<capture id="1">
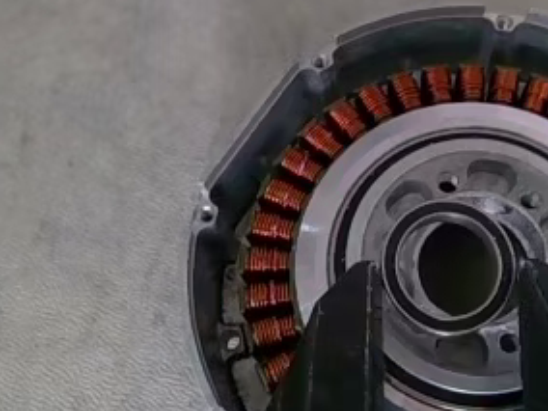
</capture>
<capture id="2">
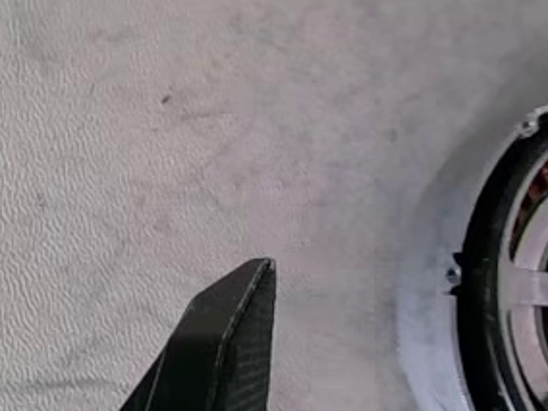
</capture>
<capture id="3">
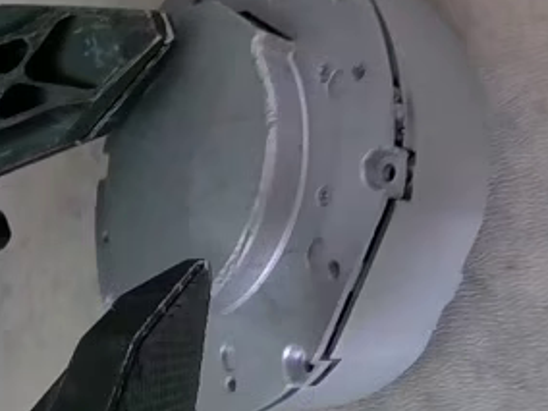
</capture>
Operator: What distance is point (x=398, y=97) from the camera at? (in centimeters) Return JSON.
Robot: {"answer_cm": 11.1}
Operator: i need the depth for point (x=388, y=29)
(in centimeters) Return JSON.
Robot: {"answer_cm": 11.5}
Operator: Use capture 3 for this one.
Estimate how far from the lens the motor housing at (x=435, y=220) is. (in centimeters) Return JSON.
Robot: {"answer_cm": 11.9}
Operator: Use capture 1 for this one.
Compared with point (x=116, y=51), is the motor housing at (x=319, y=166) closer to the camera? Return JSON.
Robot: {"answer": true}
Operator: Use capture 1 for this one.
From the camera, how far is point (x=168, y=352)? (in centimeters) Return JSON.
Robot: {"answer_cm": 14.2}
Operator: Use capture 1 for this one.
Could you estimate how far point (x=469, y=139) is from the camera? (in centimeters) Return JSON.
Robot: {"answer_cm": 11.6}
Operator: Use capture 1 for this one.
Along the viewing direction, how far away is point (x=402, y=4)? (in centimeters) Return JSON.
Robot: {"answer_cm": 16.6}
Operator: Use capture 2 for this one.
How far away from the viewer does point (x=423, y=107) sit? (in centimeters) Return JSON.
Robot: {"answer_cm": 17.0}
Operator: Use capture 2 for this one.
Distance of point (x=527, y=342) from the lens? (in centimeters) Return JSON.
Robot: {"answer_cm": 14.0}
